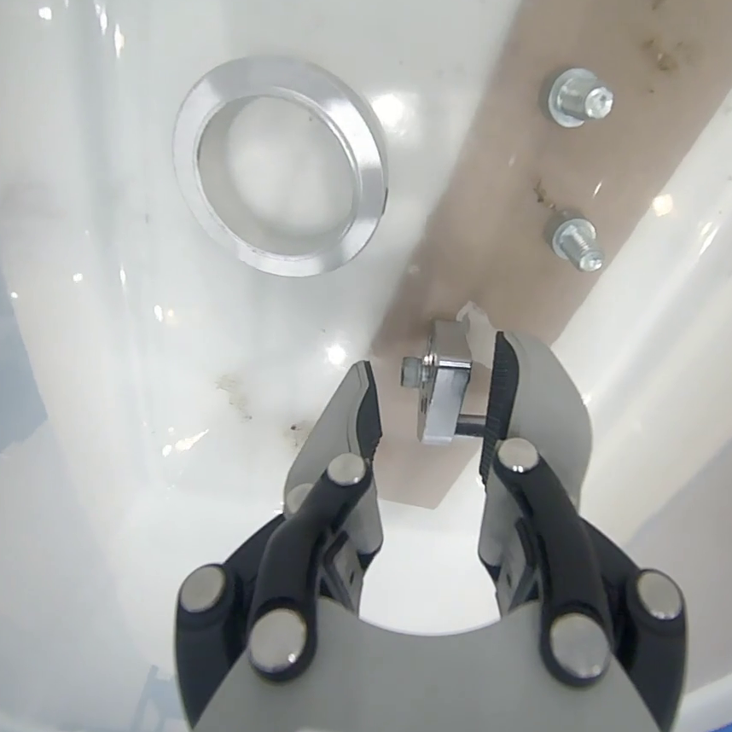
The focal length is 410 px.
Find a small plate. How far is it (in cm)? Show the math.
Location: (445, 390)
Edge pixels: (431, 332), (446, 443)
Apparent span = sqrt((446 - 431)^2 + (443 - 332)^2) = 112 px
Actual span ≈ 3.5 cm
Distance = focal length * actual span / apparent span = 410 * 3.5 / 112 = 12.8 cm
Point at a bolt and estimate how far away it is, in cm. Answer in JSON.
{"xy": [579, 96], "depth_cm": 9.5}
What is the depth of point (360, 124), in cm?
9.3
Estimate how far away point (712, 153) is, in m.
0.112
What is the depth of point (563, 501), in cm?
8.0
